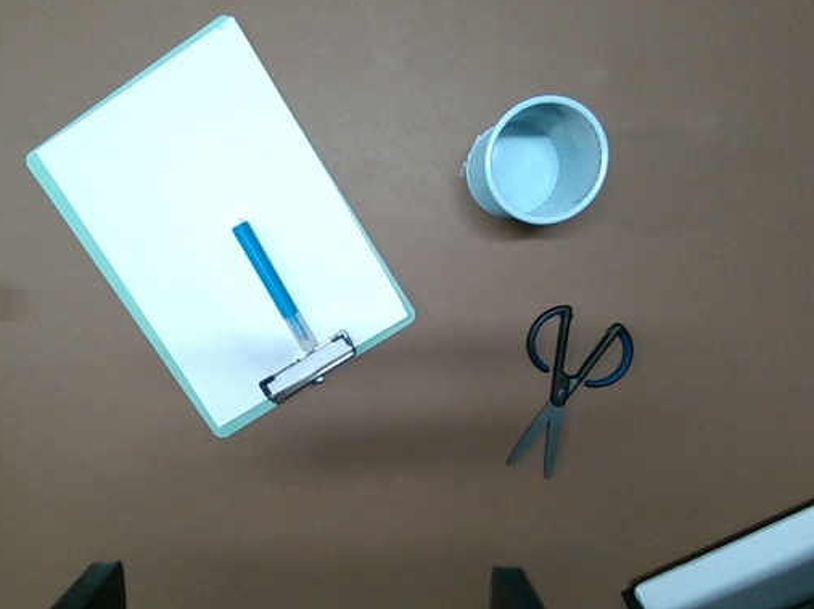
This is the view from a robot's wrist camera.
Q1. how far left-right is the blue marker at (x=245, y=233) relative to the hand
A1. Roughly 8.1 cm to the left.

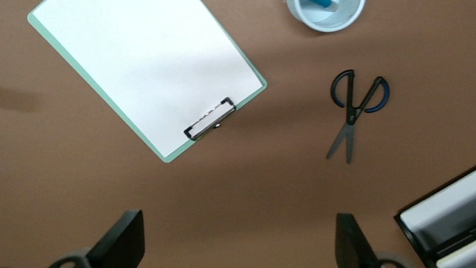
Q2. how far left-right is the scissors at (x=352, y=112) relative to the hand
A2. Roughly 16.2 cm to the right.

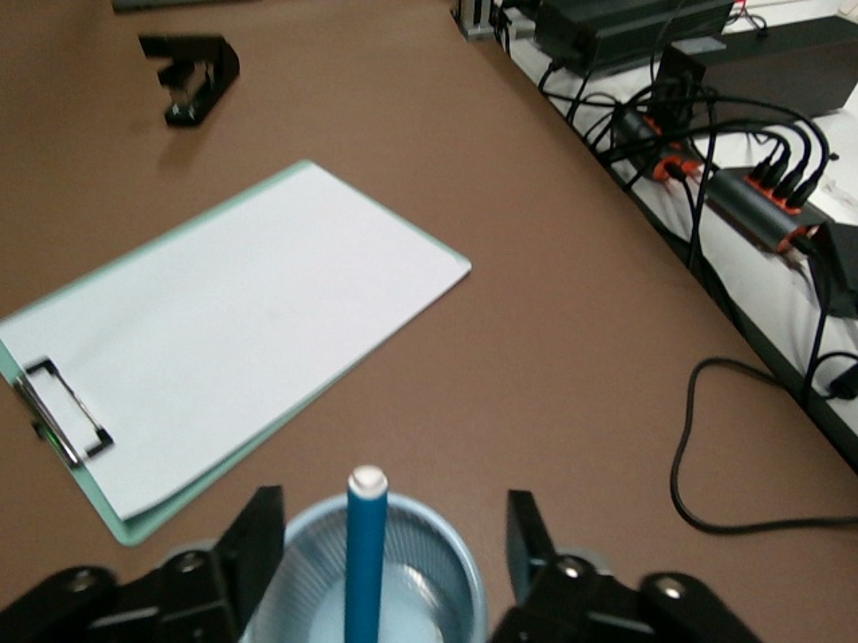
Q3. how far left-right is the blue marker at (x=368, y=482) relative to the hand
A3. Roughly 1.3 cm to the left.

